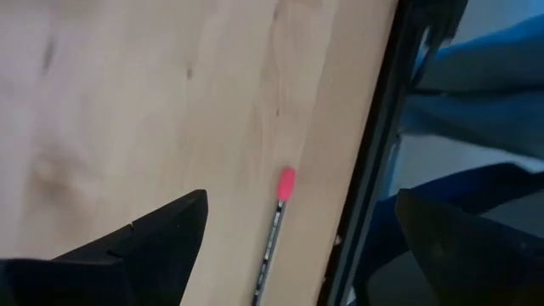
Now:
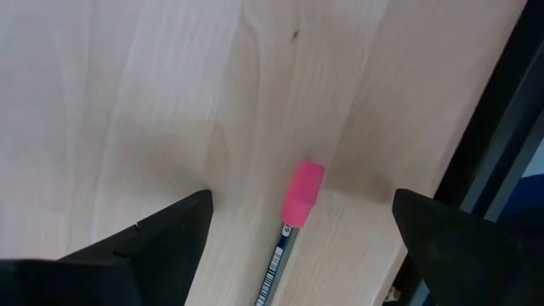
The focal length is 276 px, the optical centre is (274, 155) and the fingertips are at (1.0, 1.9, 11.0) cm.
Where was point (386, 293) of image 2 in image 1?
[333, 239]
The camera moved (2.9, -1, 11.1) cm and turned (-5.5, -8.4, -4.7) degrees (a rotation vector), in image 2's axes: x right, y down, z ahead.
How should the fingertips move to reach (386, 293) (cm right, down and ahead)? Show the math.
In image 1: (333, 239)
Lens distortion: small
Corrected for the turn = (333, 239) rotated by (5.5, 8.4, 4.7) degrees = (369, 220)
Parallax in y = 220 − 293 = -73 px
Pixels from centre = 220 − 155 = 65 px
Depth = (focal length × move down − pixels from centre × move ahead) ÷ parallax = (276 × (-1) − 65 × 11.1) ÷ (-73) = (-276 − 721.5) ÷ (-73) = -997.5 ÷ (-73) = 13.7 cm
Right of the camera = (x − centre x) × depth ÷ focal length = (386 − 274) × 13.7 ÷ 276 = 5.6 cm
Down from the camera = (y − centre y) × depth ÷ focal length = (293 − 155) × 13.7 ÷ 276 = 6.8 cm
From the fingertips = (right, down, depth) − fingertips = (5.6, 6.8, 13.7) − (1.0, 1.9, 11.0) = (4.6, 4.9, 2.7) cm
Would closing now pinch that exact spot? no
